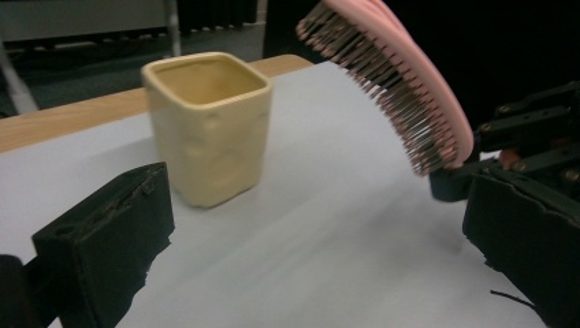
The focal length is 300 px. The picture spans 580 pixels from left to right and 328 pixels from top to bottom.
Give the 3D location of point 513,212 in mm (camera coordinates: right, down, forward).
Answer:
(56, 12, 73)

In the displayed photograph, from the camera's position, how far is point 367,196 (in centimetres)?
32.1

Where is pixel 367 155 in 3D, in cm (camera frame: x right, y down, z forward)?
(9.8, -1.2, 37.8)

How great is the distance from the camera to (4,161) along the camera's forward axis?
28.0 centimetres

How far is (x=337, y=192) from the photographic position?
1.045 ft

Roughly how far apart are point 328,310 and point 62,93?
169.2 centimetres

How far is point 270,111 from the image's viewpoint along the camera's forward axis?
9.84 inches

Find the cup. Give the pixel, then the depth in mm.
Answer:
(208,126), 210 mm

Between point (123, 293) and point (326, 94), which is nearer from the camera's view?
point (123, 293)

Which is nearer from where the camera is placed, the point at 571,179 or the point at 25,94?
the point at 571,179

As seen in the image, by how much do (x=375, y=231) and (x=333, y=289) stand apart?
78mm

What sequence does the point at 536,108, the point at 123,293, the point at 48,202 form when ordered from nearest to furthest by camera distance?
the point at 123,293
the point at 536,108
the point at 48,202

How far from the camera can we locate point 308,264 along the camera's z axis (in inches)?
9.78

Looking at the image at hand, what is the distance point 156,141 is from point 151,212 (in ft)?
0.672

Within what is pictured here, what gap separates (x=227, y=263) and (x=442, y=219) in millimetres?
225

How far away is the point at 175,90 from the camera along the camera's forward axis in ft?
0.867

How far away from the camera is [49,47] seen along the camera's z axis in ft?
5.278

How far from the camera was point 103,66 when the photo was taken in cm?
165.4
